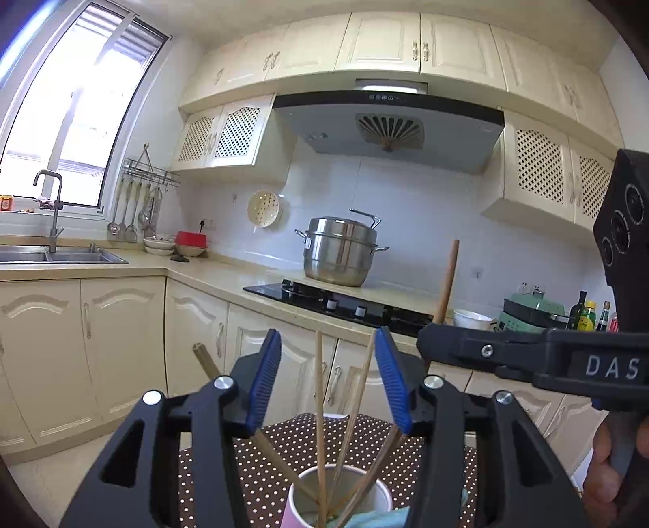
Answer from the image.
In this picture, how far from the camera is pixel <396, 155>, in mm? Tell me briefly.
Maybe 1117 millimeters.
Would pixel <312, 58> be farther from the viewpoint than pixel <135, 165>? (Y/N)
N
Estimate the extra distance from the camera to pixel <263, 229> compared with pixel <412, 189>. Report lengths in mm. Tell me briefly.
Close to 286 millimeters.
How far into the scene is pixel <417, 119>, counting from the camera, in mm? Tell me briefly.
Around 782 millimeters.
